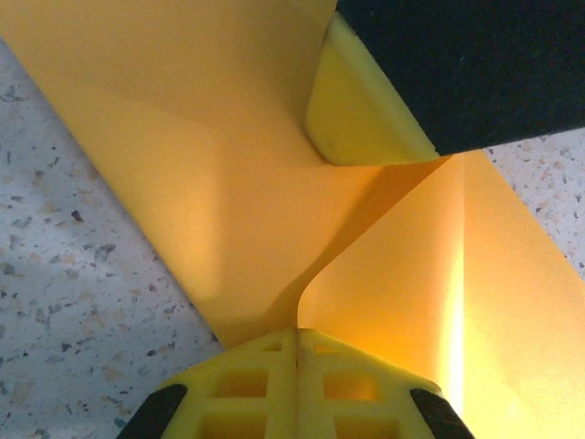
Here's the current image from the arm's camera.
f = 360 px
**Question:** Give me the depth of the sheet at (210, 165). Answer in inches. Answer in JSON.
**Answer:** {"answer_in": 3.9}

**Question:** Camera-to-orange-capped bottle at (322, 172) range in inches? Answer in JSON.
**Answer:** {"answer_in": null}

